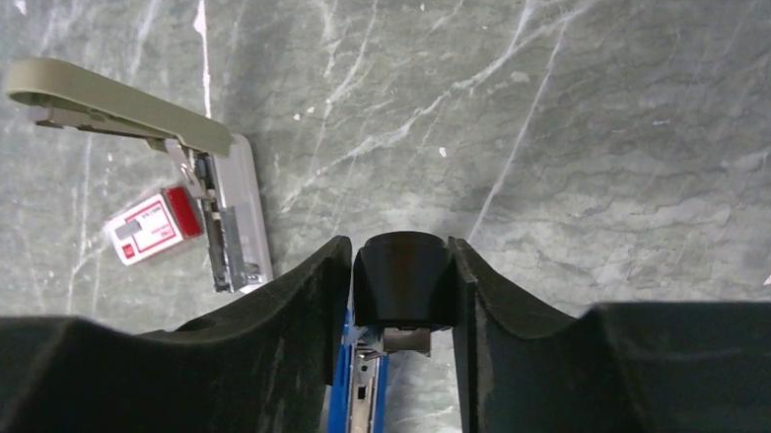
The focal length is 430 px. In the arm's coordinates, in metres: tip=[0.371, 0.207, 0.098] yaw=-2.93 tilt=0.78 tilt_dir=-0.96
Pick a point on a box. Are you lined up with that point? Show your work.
Box: at (150, 228)
Going straight down, the gripper lands at: (398, 247)
Gap right in the image: about -0.220 m
Gap up in the image: about -0.028 m (measured in the arm's xy plane; from this camera angle, the point appears above the landing spot)
Image right, in the arm's axes = (cos(yaw), sin(yaw)) = (cos(-2.93), sin(-2.93)) = (-0.978, -0.210)
Image up, in the arm's axes = (-sin(yaw), cos(yaw)) = (0.210, -0.978)
Move = gap right * image right + gap up * image up = -0.220 * (-0.978, -0.210) + (-0.028) * (0.210, -0.978) = (0.209, 0.074) m
Goal = tip + move = (0.371, 0.207) + (0.209, 0.074) = (0.580, 0.281) m
Length of the move = sqrt(0.209^2 + 0.074^2) = 0.222 m
Lined up (within 0.02 m)? 0.222 >= 0.02, so no
